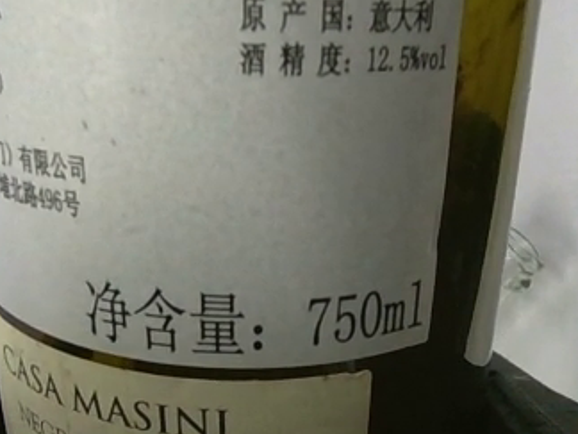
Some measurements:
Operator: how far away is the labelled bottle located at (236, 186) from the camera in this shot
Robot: 6.5 centimeters.
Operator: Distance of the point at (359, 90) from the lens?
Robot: 6.5 centimeters.
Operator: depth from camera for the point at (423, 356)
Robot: 8.0 centimeters.
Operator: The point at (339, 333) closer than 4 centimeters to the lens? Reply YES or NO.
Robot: NO.
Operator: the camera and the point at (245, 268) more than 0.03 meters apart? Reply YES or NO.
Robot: YES.
